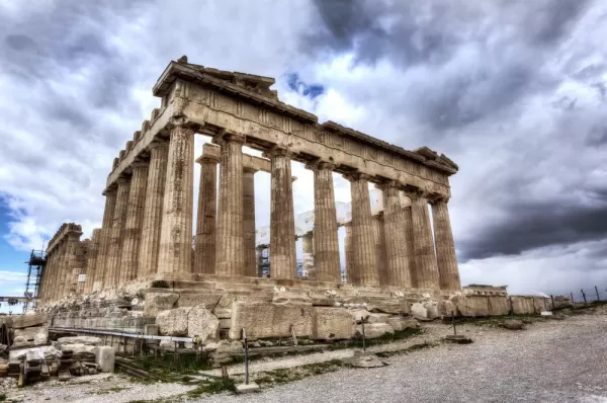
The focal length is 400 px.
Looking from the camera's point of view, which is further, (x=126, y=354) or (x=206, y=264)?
(x=206, y=264)

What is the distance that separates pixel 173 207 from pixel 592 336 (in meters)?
15.0

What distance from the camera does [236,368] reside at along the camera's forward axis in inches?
338

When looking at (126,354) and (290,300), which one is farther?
(290,300)

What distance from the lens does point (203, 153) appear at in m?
22.6

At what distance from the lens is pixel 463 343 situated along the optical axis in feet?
36.4

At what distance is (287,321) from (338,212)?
24770 millimetres

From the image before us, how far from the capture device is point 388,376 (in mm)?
7418

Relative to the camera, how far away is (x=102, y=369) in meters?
8.74

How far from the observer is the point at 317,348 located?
1058cm

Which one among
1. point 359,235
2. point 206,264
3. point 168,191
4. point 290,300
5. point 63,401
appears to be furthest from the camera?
point 359,235

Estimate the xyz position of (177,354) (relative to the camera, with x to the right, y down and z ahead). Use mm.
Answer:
(-2833, 3448, 9070)

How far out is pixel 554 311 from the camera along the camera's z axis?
1884cm

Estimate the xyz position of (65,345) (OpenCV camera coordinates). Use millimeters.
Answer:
(-5558, 3363, 9406)

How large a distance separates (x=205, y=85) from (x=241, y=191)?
211 inches

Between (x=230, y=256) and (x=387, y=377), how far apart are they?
38.6 feet

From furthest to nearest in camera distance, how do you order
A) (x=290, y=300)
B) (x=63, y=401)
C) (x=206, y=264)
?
1. (x=206, y=264)
2. (x=290, y=300)
3. (x=63, y=401)

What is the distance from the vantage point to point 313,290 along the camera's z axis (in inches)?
771

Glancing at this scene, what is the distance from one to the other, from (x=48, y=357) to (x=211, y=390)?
4.30 metres

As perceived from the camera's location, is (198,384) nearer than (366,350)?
Yes

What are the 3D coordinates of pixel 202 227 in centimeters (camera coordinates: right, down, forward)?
(-528, 135, 2114)

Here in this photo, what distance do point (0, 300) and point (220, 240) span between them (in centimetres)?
4862

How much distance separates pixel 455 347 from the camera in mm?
10516
